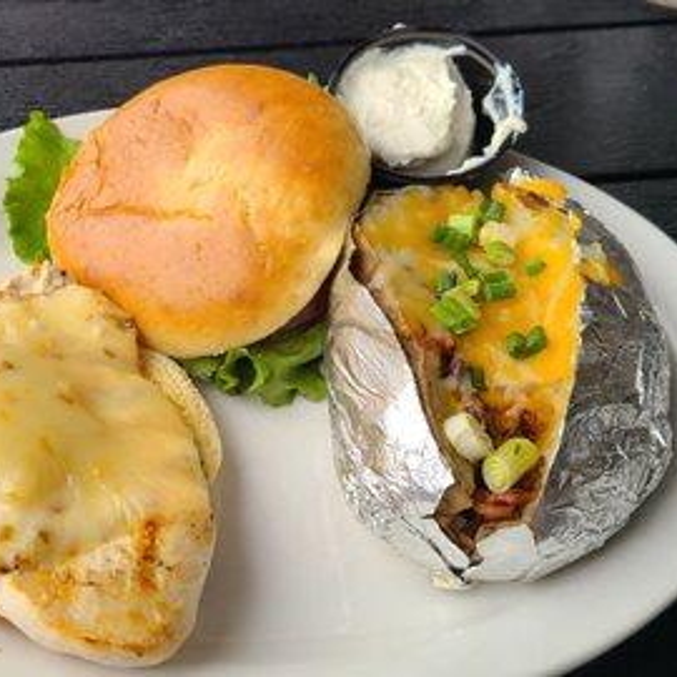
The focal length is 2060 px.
Operator: Check whether the width of the foil wrapped potato is under 14 cm.
Robot: yes
Operator: Between the foil wrapped potato at <495, 379> and the sour cream in foil cup at <427, 106>, what's the distance? In cm, please.
Robot: around 12.8 cm
Operator: What gripper opening do I need for the bun top? In cm, please.
Robot: around 9.8 cm
Operator: Give your best guess for how wide the sour cream in foil cup at <427, 106> is. In cm, please.
Robot: around 6.6 cm
